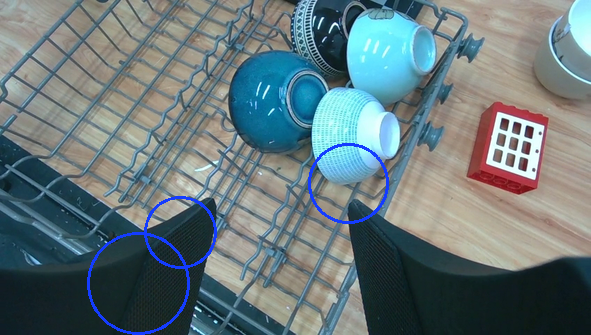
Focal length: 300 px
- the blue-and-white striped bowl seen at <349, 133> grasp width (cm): 9.5
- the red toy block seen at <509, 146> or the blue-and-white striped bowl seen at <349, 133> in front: blue-and-white striped bowl
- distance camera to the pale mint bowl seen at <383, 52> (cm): 32.8
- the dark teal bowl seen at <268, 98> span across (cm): 9.6
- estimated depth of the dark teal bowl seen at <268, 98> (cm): 30.3
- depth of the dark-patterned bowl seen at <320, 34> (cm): 34.7
